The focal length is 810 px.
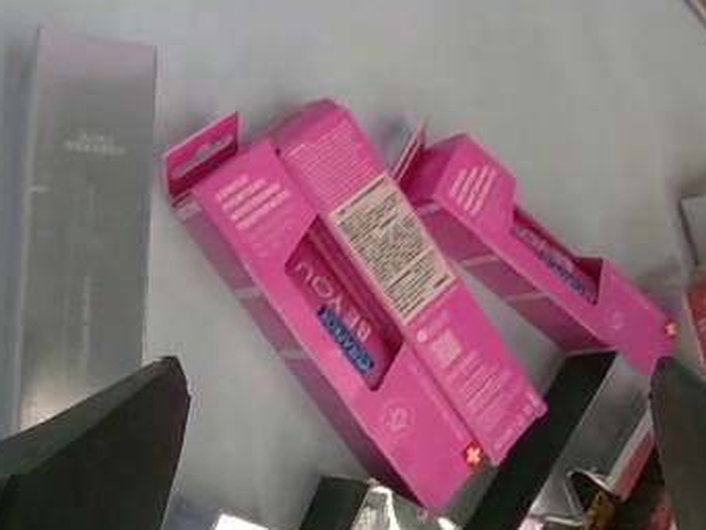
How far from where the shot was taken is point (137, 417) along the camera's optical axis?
5.08 inches

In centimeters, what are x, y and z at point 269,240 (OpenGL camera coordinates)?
(-3.0, 0.9, -30.1)

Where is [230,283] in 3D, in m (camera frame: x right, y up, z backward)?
(-0.047, -0.007, -0.321)

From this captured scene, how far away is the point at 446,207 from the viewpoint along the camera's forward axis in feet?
1.125

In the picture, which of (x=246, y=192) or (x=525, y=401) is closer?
(x=246, y=192)

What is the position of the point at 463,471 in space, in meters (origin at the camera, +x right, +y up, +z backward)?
(0.046, -0.085, -0.329)

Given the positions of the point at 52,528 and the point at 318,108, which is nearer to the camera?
the point at 52,528

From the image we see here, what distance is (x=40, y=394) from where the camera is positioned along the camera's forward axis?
0.816 ft

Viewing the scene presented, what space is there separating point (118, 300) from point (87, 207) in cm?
3.1

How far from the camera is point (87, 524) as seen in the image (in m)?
0.111

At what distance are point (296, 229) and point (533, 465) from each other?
0.154 metres

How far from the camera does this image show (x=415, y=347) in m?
0.326

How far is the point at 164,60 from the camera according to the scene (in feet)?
1.067

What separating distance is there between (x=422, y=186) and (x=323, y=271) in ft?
0.199

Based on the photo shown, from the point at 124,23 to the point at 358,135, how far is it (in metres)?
0.099

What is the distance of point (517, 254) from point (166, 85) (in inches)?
6.44

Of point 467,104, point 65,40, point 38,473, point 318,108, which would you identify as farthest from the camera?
point 467,104

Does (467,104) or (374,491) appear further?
(467,104)

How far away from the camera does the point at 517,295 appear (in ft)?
1.240

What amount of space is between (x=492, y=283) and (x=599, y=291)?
0.172 feet

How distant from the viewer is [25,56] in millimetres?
301

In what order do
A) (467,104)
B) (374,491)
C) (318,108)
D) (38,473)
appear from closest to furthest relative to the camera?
(38,473)
(374,491)
(318,108)
(467,104)

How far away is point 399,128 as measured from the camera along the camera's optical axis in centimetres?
37.5
